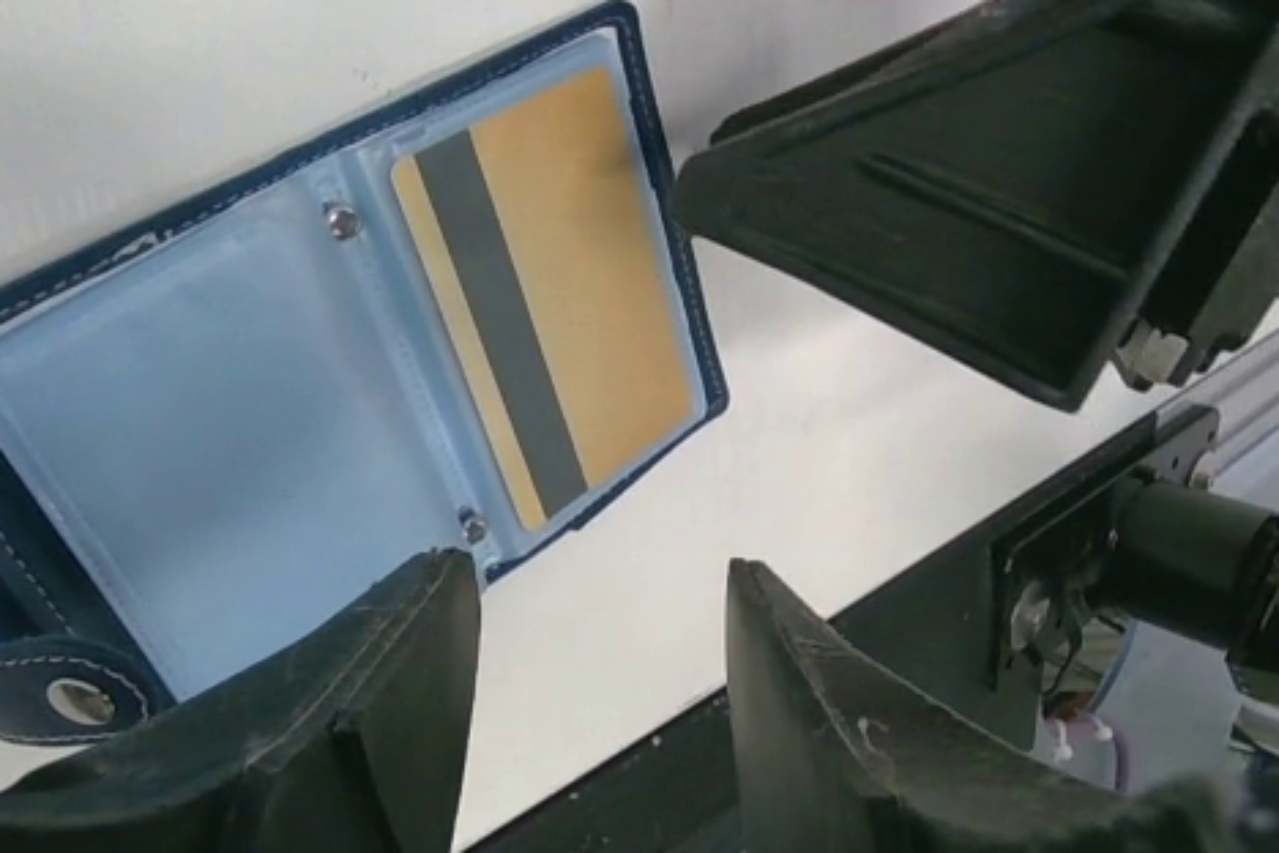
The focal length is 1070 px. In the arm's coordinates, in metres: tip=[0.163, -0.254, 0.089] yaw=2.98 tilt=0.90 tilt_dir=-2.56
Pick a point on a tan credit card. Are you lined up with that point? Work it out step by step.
Tan credit card: at (528, 222)
Where the gripper would land if it went straight down: (344, 445)
Error right in the picture ~ 0.043 m
Error up in the picture ~ 0.038 m
Picture right, in the arm's axes = (cos(yaw), sin(yaw)) = (cos(2.98), sin(2.98)) = (-0.987, 0.161)
Picture up, in the arm's axes = (-sin(yaw), cos(yaw)) = (-0.161, -0.987)
Move = error right * picture right + error up * picture up = 0.043 * (-0.987, 0.161) + 0.038 * (-0.161, -0.987) = (-0.049, -0.031) m
Goal = tip + move = (0.163, -0.254) + (-0.049, -0.031) = (0.114, -0.285) m
Length of the move = sqrt((-0.049)**2 + (-0.031)**2) = 0.058 m
Lined up (within 0.02 m)? 0.058 >= 0.02, so no
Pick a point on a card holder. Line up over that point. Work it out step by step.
Card holder: at (419, 334)
Where the gripper would land if it went straight down: (344, 445)
Error right in the picture ~ 0.017 m
Error up in the picture ~ 0.019 m
Picture right, in the arm's axes = (cos(yaw), sin(yaw)) = (cos(2.98), sin(2.98)) = (-0.987, 0.161)
Picture up, in the arm's axes = (-sin(yaw), cos(yaw)) = (-0.161, -0.987)
Move = error right * picture right + error up * picture up = 0.017 * (-0.987, 0.161) + 0.019 * (-0.161, -0.987) = (-0.020, -0.016) m
Goal = tip + move = (0.163, -0.254) + (-0.020, -0.016) = (0.143, -0.270) m
Length of the move = sqrt((-0.020)**2 + (-0.016)**2) = 0.026 m
Already lined up (within 0.02 m)? 0.026 >= 0.02, so no
